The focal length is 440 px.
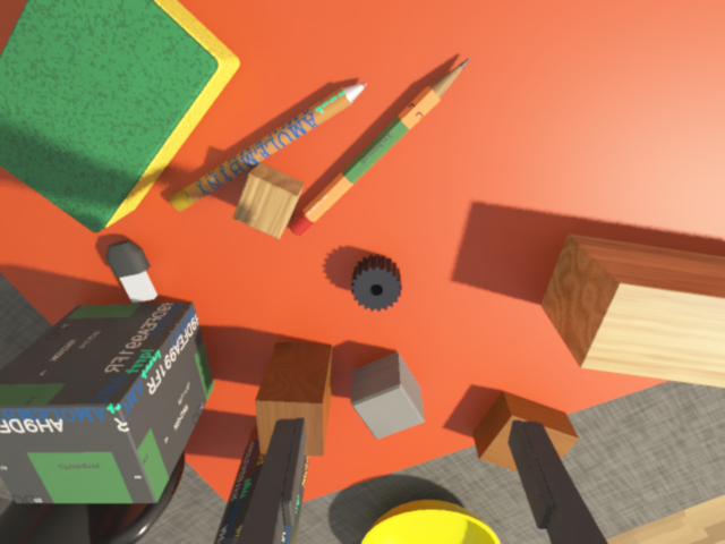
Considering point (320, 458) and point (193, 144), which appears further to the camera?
point (320, 458)

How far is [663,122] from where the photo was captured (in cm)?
20.9

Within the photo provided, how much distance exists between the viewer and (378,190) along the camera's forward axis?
228 millimetres

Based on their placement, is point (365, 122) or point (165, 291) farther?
point (165, 291)

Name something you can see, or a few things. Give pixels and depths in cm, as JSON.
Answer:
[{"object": "gear", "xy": [376, 274], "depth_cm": 23.1}, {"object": "pencil", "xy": [375, 151], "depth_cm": 21.1}, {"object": "pen", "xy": [267, 146], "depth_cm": 21.1}, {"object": "box", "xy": [103, 405], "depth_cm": 18.6}, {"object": "cube", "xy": [386, 396], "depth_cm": 24.8}, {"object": "block", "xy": [267, 200], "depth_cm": 20.7}]

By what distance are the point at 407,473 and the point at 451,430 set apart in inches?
2.07

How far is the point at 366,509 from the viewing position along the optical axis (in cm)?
34.2

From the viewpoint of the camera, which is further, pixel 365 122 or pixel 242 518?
pixel 242 518

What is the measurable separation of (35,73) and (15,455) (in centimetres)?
16.7

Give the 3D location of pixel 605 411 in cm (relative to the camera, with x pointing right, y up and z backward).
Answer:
(16.0, -9.2, -29.0)

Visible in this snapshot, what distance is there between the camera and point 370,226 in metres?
0.237

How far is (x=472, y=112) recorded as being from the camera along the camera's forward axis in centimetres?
21.0

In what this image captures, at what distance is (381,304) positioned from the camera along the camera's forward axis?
0.784 ft

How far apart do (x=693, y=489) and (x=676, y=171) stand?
24.6 cm

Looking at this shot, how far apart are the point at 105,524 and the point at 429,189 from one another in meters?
0.253

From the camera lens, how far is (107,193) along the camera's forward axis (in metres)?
0.196

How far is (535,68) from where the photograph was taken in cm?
20.0

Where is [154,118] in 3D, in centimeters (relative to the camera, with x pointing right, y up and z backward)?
(-8.5, 6.3, -18.1)
